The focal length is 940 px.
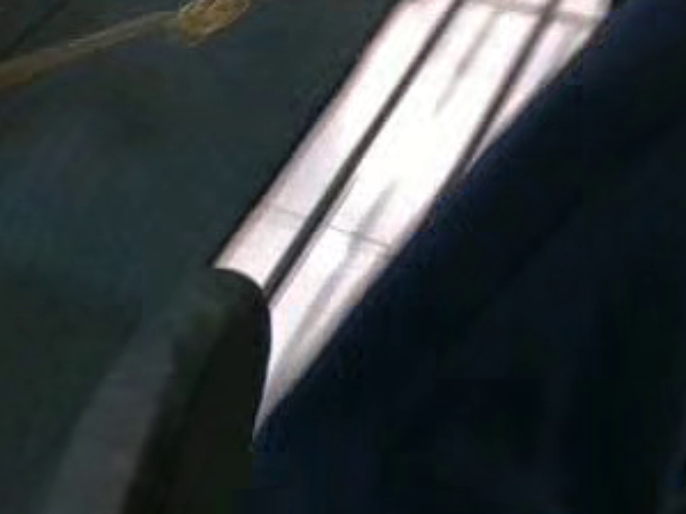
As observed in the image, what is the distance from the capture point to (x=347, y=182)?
3.239ft

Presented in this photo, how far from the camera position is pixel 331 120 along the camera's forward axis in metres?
1.037

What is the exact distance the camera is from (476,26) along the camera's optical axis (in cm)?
112.2

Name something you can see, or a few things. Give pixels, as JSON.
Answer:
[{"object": "navy cloth", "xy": [664, 242]}]

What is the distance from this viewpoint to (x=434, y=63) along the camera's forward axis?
108.7 centimetres

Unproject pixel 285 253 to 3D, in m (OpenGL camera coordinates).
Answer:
(-0.055, 0.004, -0.941)

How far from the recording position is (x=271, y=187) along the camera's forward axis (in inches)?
38.84

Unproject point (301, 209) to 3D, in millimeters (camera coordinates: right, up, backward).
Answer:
(-41, 49, -968)

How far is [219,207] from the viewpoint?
38.21 inches

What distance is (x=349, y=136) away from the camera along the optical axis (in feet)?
3.360

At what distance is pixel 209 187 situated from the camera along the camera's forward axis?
3.239 ft
